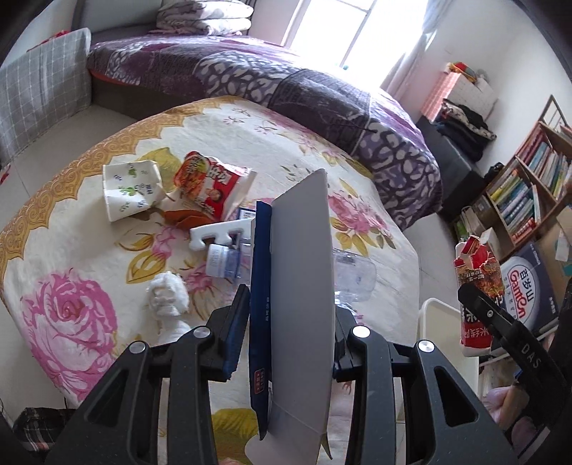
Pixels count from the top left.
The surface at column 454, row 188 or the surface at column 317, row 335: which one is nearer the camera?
The surface at column 317, row 335.
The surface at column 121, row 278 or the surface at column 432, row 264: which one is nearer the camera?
The surface at column 121, row 278.
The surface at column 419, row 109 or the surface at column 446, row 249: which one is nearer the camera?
The surface at column 446, row 249.
